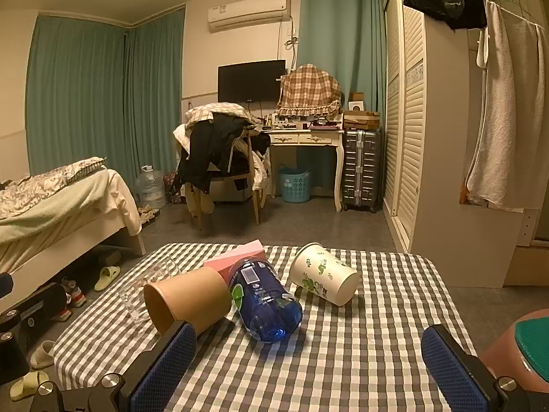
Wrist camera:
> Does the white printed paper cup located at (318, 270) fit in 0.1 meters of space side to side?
yes
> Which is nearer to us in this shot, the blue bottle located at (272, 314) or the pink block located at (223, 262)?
the blue bottle
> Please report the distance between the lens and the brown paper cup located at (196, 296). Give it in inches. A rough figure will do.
11 inches
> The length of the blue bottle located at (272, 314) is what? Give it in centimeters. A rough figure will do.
10 centimeters
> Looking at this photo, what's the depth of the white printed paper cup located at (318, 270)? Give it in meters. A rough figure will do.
0.36 meters
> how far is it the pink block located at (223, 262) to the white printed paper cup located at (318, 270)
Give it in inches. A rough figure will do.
6 inches
